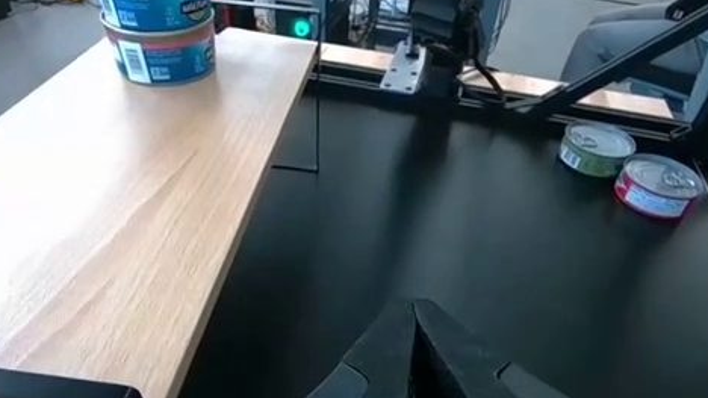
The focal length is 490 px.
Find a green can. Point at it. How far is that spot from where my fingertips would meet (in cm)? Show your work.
Where the fingertips would meet: pixel (416, 324), depth: about 11.0 cm
Green can: pixel (595, 147), depth: about 60.4 cm
Ahead = object depth - fingertip depth = 60.4 - 11.0 = 49.4 cm
Right of the fingertips: about 26.8 cm
Down from the fingertips: about -13.2 cm
Straight-line distance = sqrt(ahead^2 + right^2 + down^2) = sqrt(49.4^2 + 26.8^2 + (-13.2)^2) = 57.7 cm
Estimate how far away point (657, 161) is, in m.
0.587
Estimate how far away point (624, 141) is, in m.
0.618
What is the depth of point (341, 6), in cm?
203.1
